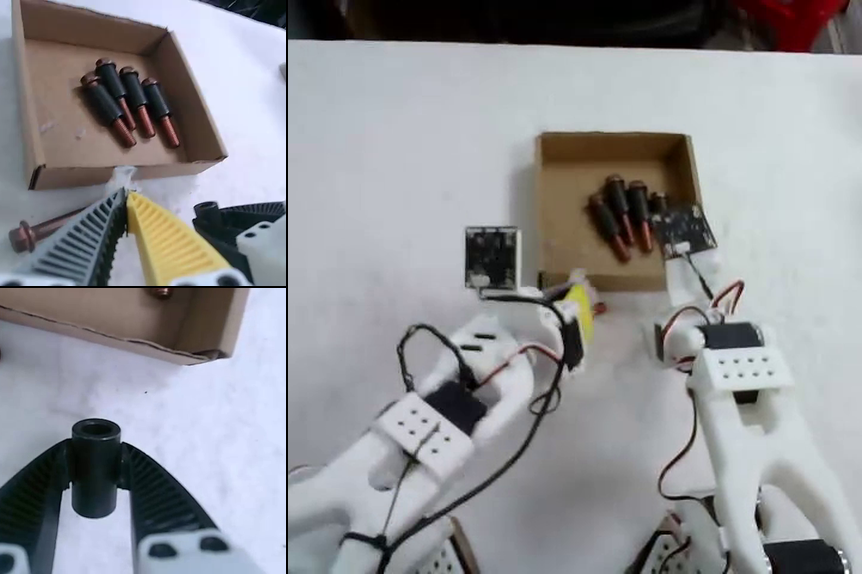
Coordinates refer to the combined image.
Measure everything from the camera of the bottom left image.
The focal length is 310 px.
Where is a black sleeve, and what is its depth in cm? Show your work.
Pixel: (95, 470)
Edge pixels: (93, 418), (93, 517)
Size in pixels = 517 - 418 = 99 px
Real size ≈ 4.1 cm
Distance from the camera = focal length × real size / size in pixels = 310 × 4.1 / 99 = 12.8 cm
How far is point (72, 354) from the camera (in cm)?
15.2
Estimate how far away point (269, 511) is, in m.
0.159
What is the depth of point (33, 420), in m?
0.151
